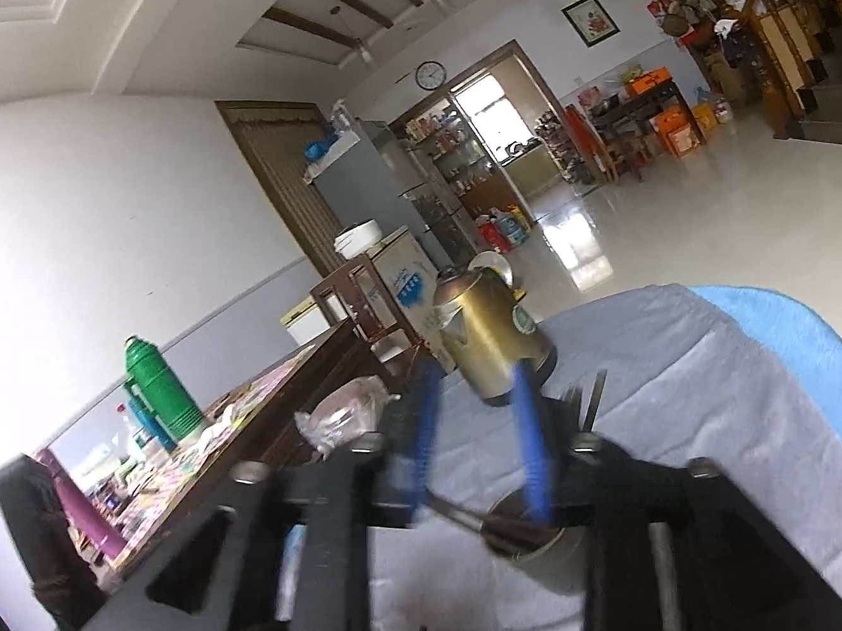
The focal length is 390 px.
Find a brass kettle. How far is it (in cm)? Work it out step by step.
Position in the image: (488, 333)
Edge pixels: (454, 359), (522, 307)
Size in pixels = √((522 - 454)² + (359 - 307)²) = 86 px
True size ≈ 13.3 cm
Distance from the camera = focal length × true size / size in pixels = 390 × 13.3 / 86 = 60.3 cm
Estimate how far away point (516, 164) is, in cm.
472.6
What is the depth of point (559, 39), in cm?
383.7
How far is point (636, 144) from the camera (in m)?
3.797
